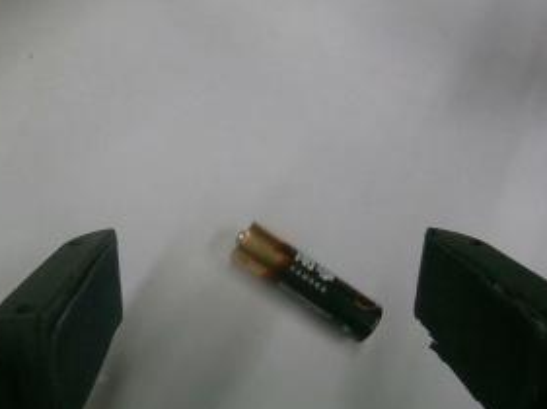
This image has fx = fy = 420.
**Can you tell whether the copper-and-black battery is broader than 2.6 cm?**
No

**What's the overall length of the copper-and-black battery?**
4.9 cm

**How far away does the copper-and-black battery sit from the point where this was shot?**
12.8 cm

